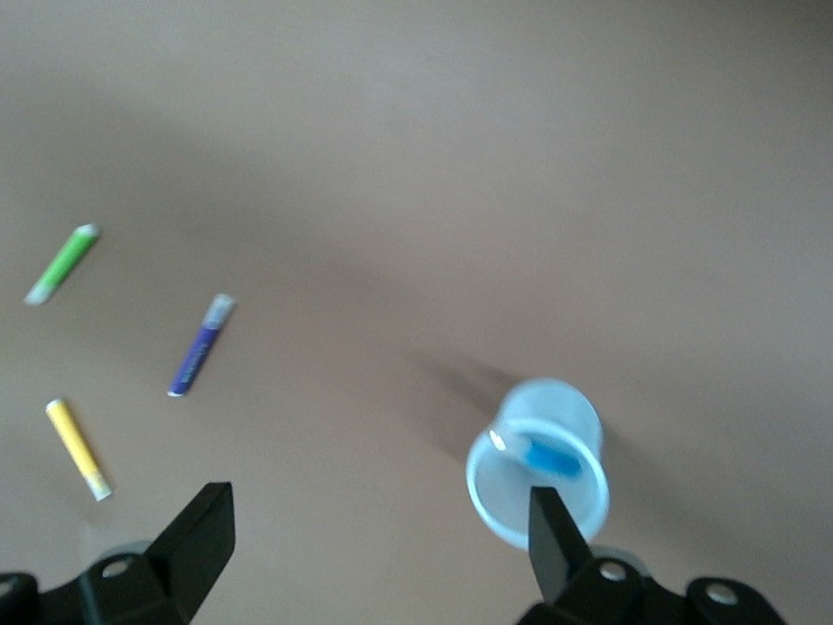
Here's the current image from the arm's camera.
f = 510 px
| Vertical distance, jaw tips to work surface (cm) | 26 |
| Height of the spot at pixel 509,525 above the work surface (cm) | 9 |
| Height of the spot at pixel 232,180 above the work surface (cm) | 0 |
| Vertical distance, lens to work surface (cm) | 40 |
